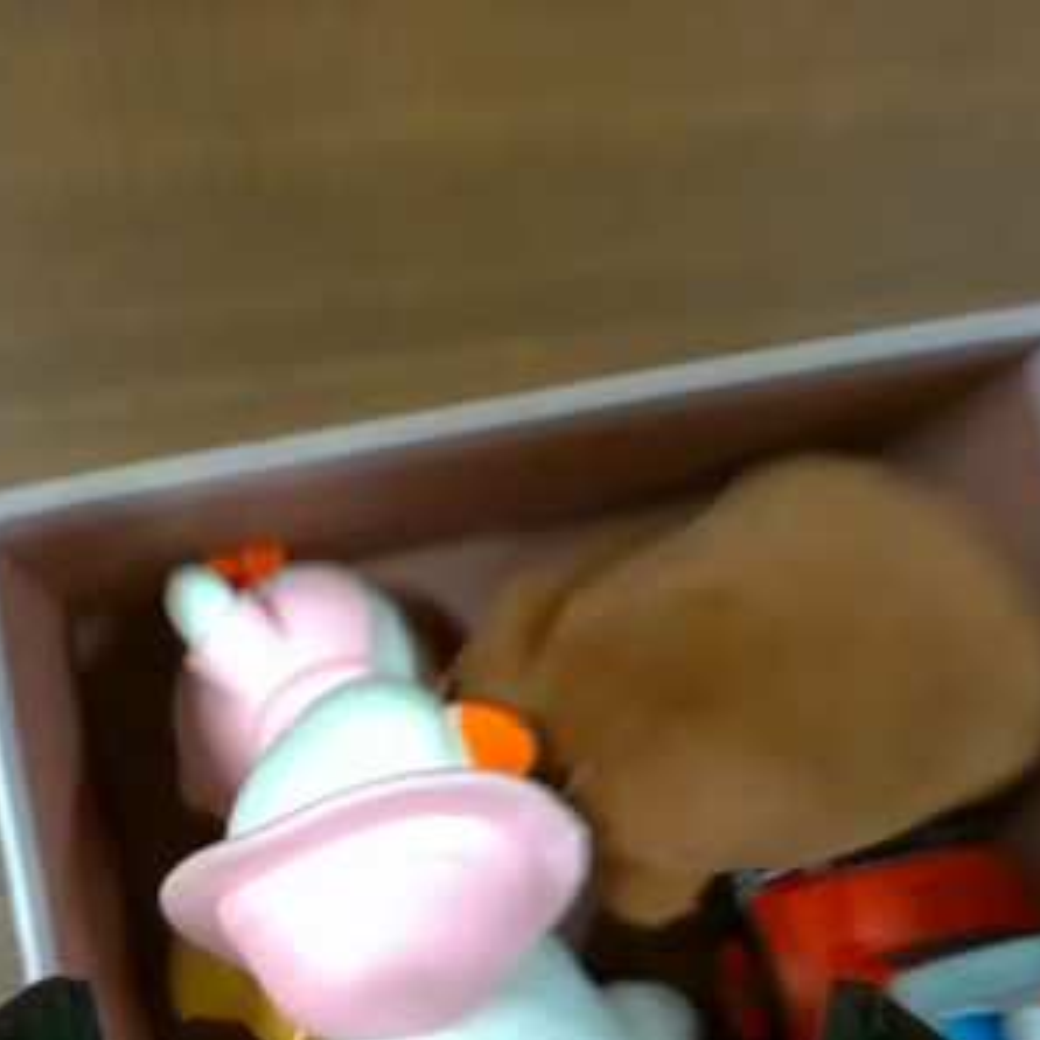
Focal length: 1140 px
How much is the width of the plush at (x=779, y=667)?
about 3.3 inches
